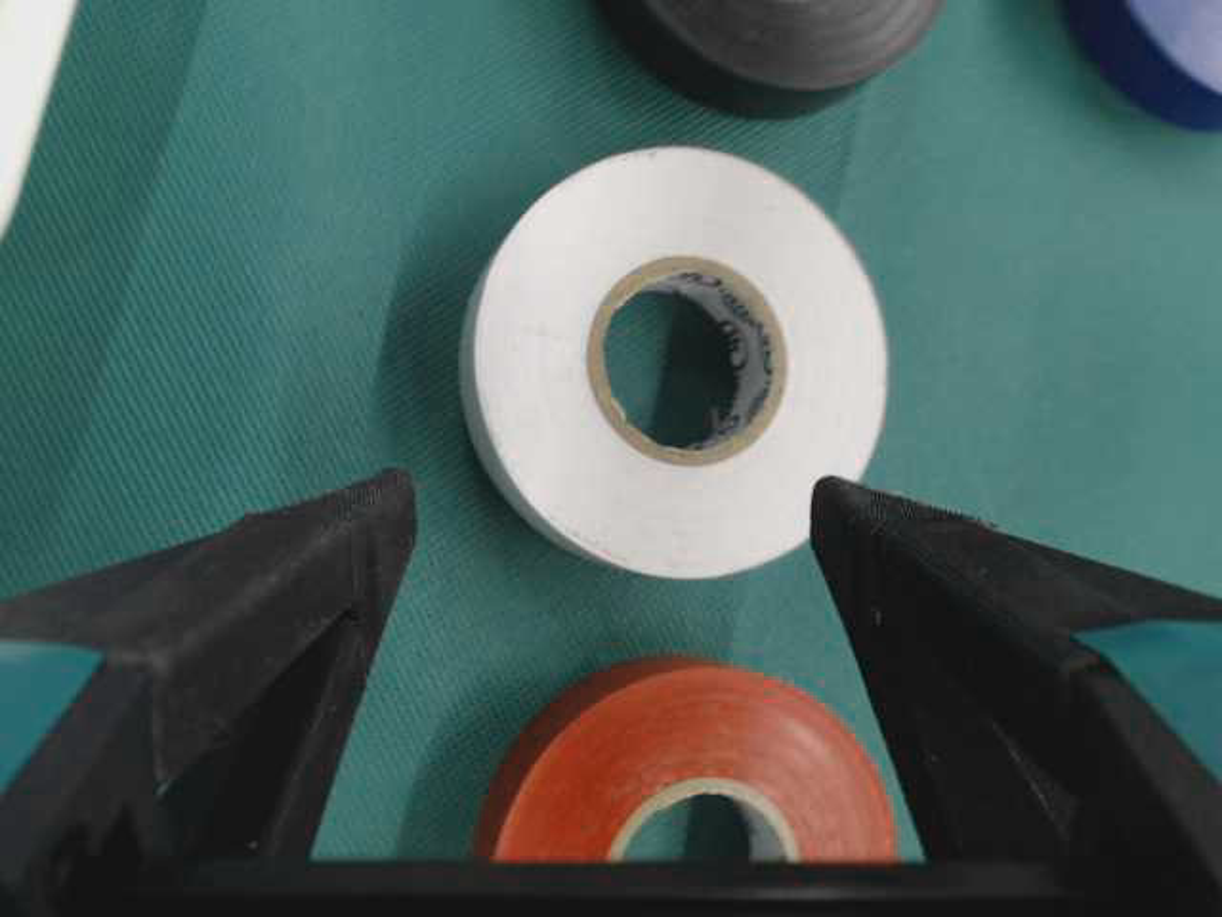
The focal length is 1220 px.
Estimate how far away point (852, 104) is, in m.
0.246
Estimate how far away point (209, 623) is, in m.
0.105
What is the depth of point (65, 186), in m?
0.204
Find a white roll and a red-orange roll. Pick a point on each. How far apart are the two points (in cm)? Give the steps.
White roll: at (697, 224), depth ≈ 21.6 cm
Red-orange roll: at (652, 734), depth ≈ 20.6 cm
Offset across the image ≈ 8.9 cm
Depth offset = 21.6 - 20.6 = 1.0 cm
Total distance = √(offset across the image² + depth offset²) = √(8.9² + 1.0²) = 9.0 cm
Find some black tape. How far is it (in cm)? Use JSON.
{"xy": [760, 58], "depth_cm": 22.2}
